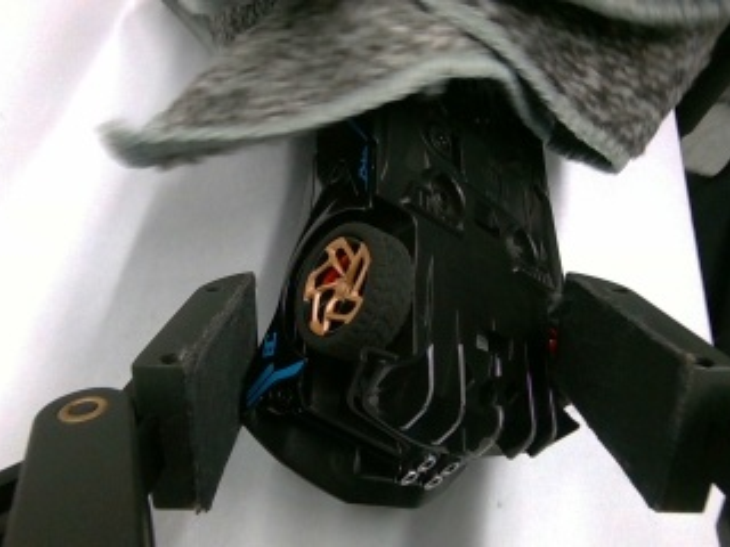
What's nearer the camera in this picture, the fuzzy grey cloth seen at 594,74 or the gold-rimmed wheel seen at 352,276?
The gold-rimmed wheel.

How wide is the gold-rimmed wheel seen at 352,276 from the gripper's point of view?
About 17 mm.

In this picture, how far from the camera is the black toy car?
About 70 mm.

